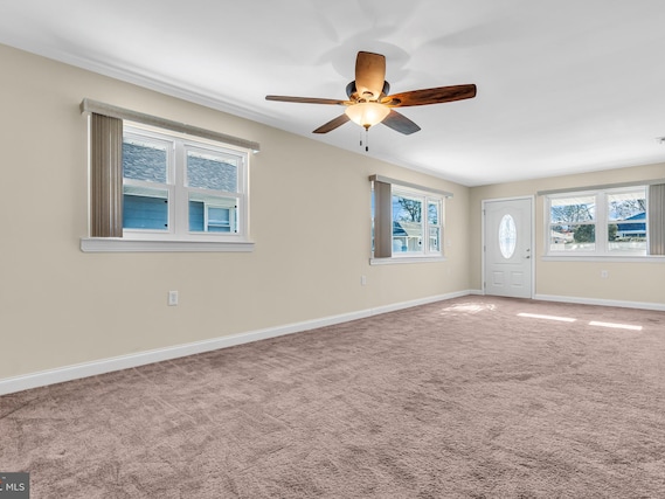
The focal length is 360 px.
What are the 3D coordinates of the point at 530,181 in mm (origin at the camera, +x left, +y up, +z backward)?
(-3904, 1344, -7242)

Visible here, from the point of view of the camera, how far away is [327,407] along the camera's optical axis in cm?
227

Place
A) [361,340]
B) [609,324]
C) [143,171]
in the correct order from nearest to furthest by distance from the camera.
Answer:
[143,171], [361,340], [609,324]

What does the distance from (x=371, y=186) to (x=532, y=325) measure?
2.90 m

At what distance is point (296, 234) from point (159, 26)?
2.50 metres

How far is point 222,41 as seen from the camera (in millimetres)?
2518

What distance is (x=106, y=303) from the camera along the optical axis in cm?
288

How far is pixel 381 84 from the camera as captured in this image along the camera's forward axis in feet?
7.76

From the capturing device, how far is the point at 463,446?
5.98 feet

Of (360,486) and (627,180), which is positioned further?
(627,180)

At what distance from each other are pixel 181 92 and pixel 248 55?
953 millimetres

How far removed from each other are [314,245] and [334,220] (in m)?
0.52

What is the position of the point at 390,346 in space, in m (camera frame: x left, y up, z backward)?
(-0.60, -1.00, -3.74)

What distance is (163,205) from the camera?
331 cm

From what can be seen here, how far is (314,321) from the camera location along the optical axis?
15.0 ft

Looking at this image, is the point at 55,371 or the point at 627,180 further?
the point at 627,180

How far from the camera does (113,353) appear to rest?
9.56ft

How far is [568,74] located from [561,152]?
8.89 ft

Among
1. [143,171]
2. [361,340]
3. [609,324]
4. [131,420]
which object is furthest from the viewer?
[609,324]

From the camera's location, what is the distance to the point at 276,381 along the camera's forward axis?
272cm

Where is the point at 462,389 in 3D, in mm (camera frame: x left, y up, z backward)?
(-915, -994, -2575)

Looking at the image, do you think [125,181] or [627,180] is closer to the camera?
[125,181]

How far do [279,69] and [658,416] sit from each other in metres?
3.47
